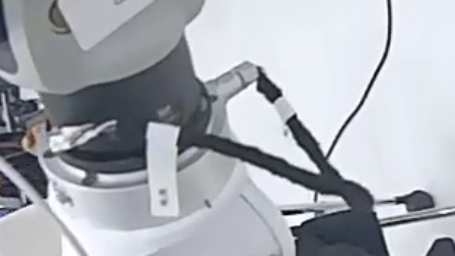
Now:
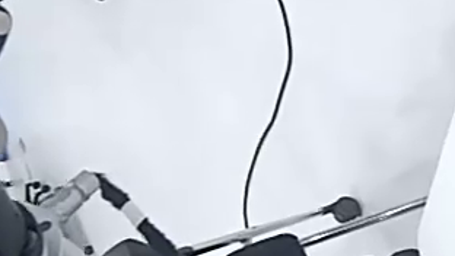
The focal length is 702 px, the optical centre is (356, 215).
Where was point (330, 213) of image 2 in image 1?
[402, 203]
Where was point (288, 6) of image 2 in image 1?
out of view
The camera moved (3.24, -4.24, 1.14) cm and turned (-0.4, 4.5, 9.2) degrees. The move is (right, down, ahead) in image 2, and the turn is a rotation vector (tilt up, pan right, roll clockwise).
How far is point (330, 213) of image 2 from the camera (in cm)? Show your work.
Match in image 1: (402, 203)
Lens distortion: small
Corrected for the turn = (402, 203) rotated by (0.4, -4.5, -9.2) degrees = (344, 195)
Disparity in y = 195 - 213 = -18 px
Pixels from centre = 195 - 215 = -20 px
Depth = (focal length · move down - pixels from centre · move ahead) / disparity = (702 · (-4.24) - (-20) · 1.14) / (-18) = (-2976.48 - (-22.8)) / (-18) = -2953.68 / (-18) = 164.1 cm
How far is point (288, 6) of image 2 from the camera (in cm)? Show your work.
Match in image 1: out of view, so can't triangulate
Estimated depth ≈ 165.4 cm
